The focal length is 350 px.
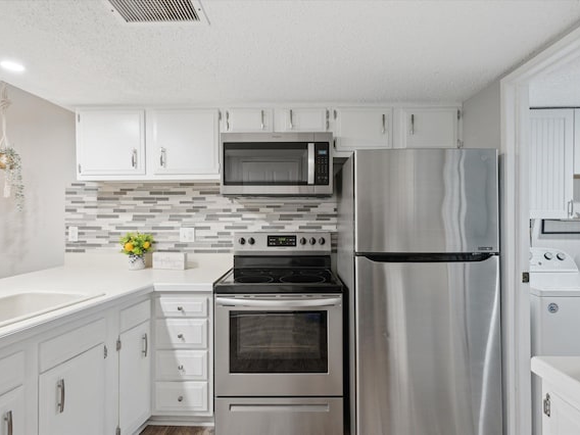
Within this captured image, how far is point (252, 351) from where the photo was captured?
200cm

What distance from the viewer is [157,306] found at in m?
2.10

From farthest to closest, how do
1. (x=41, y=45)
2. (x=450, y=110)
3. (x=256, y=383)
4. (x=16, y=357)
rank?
(x=450, y=110), (x=256, y=383), (x=41, y=45), (x=16, y=357)

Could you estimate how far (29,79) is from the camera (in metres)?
2.02

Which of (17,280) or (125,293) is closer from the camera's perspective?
(125,293)

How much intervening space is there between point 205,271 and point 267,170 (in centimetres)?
88

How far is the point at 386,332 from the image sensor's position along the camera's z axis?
1.82 m

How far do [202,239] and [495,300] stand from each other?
1.99 metres

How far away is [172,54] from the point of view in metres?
1.72

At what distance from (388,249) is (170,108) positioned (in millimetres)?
1745

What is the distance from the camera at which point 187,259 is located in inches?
107

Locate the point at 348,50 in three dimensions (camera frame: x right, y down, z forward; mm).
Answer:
(281, -797, 1663)

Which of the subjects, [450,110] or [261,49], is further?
[450,110]

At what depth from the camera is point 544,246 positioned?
2.63 m

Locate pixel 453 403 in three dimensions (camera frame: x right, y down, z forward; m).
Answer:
(0.85, 0.97, 1.81)

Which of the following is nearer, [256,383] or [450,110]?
[256,383]

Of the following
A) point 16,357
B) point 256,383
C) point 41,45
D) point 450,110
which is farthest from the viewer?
point 450,110

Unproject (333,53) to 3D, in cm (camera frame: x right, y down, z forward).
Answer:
(21, -80, 169)

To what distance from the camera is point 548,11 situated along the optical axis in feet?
4.44

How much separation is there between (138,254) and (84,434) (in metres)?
1.25

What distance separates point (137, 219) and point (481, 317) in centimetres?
244

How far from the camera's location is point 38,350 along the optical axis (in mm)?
1351

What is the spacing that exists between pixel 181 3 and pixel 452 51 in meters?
1.25
